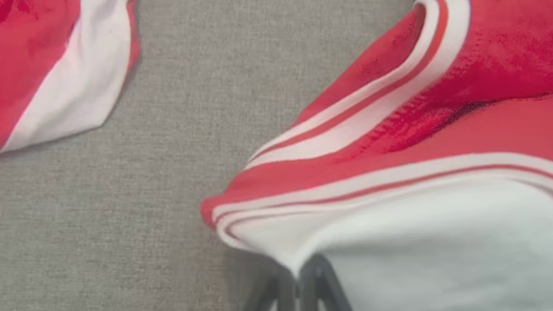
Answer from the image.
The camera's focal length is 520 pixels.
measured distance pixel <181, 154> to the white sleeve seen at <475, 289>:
13 cm
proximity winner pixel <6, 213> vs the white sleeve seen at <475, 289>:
The white sleeve seen at <475, 289>
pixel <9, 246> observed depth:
20 cm
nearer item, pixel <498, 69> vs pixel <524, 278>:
Pixel <524, 278>
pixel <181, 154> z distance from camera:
22 cm
